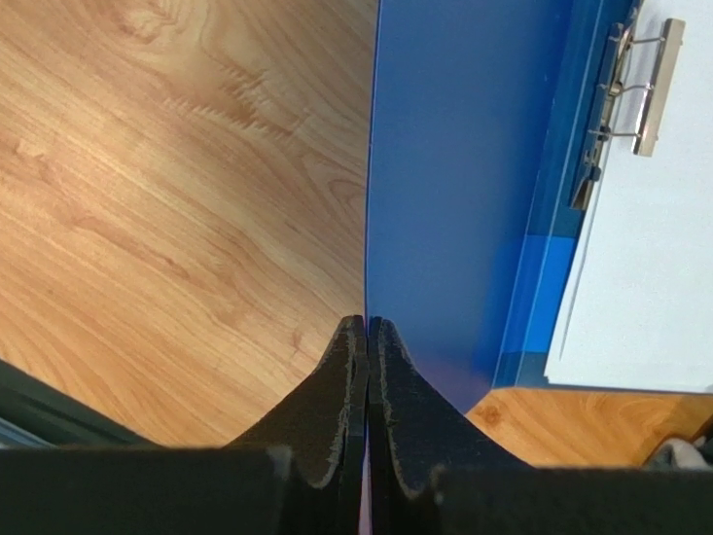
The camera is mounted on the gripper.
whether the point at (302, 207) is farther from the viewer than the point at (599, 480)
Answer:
Yep
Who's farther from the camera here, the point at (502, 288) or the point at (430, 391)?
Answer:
Looks like the point at (502, 288).
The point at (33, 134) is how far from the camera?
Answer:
Maybe 27.9cm.
